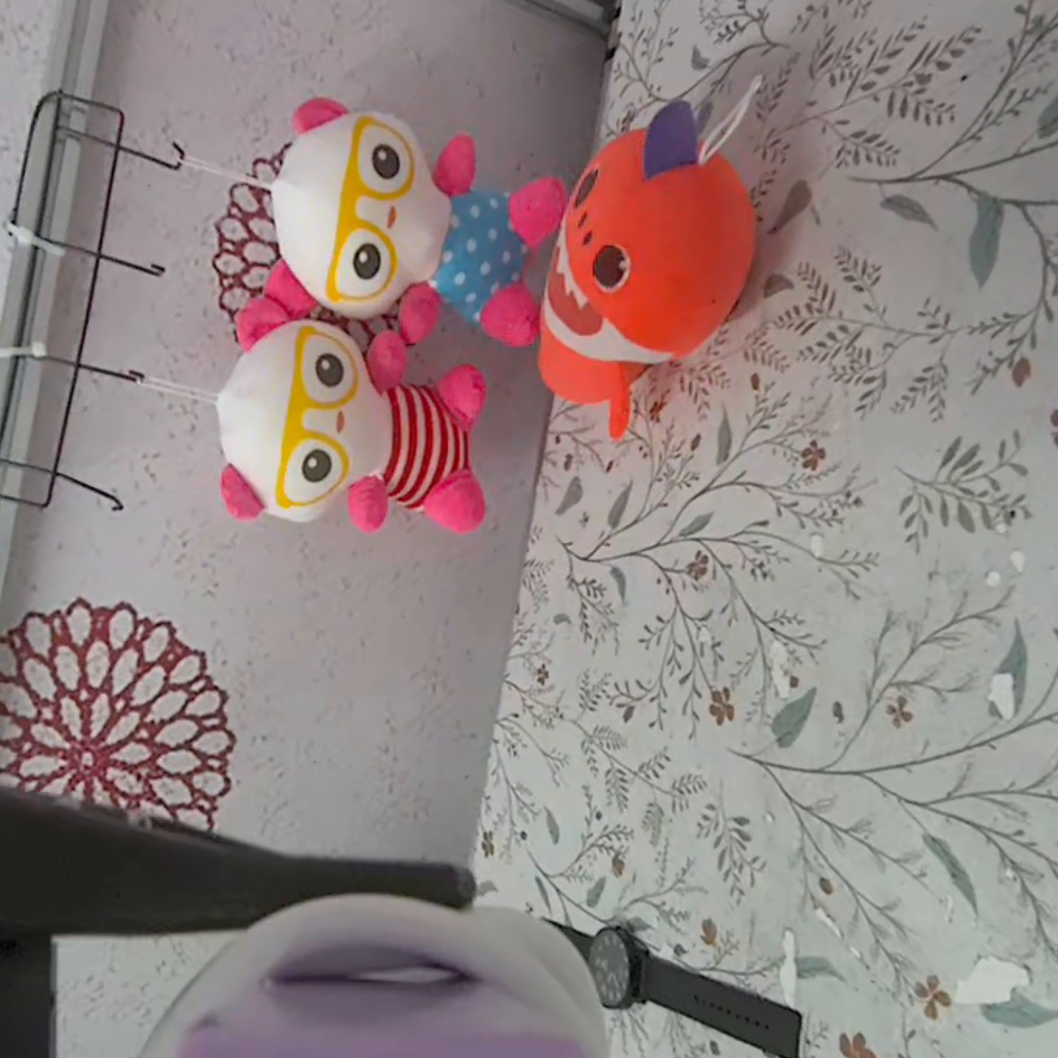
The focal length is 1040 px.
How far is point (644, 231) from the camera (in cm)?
52.6
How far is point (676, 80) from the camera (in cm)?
67.4
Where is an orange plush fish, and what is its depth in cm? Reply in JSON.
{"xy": [662, 234], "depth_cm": 52.4}
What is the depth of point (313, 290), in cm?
70.6
